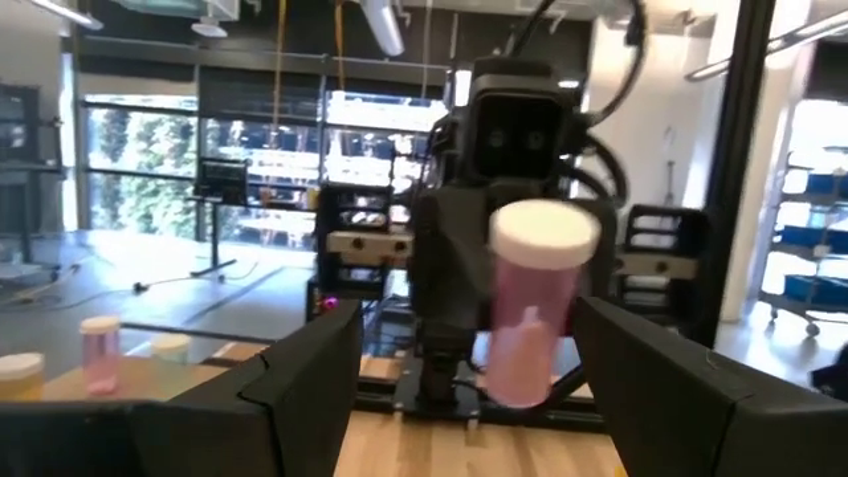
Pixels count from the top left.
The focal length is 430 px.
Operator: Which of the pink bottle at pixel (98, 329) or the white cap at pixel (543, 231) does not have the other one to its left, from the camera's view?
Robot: The pink bottle.
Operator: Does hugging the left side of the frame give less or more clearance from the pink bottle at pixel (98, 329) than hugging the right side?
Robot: Less.
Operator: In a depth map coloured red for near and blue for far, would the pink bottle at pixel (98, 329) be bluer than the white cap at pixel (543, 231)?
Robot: Yes.
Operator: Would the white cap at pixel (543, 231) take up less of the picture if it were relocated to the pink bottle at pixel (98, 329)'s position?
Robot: Yes.
